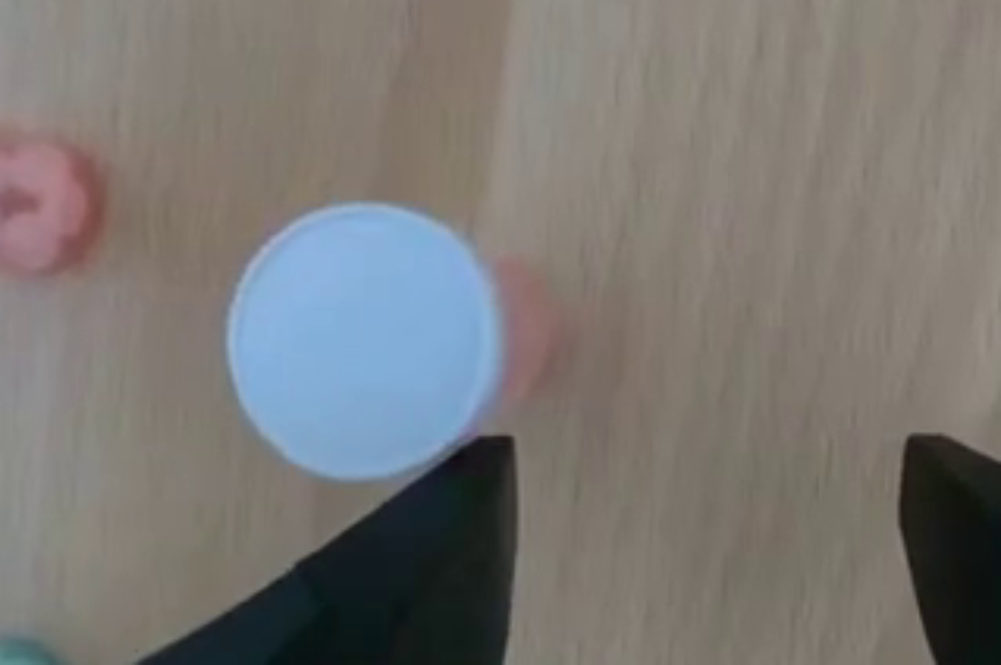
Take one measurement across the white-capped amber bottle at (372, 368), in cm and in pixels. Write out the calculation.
Actual span ≈ 2.6 cm
Endpoints: (321, 471), (443, 227)
Apparent span = √((443 - 321)² + (471 - 227)²) = 273 px
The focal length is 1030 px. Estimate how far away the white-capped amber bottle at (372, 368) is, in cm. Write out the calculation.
Depth = focal length × actual span / apparent span = 1030 × 2.6 / 273 = 9.8 cm
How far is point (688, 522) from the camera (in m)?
0.156
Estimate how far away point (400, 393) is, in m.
0.096
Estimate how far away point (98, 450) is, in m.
0.162
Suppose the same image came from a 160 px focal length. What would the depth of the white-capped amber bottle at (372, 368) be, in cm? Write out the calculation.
Depth = focal length × actual span / apparent span = 160 × 2.6 / 273 = 1.5 cm
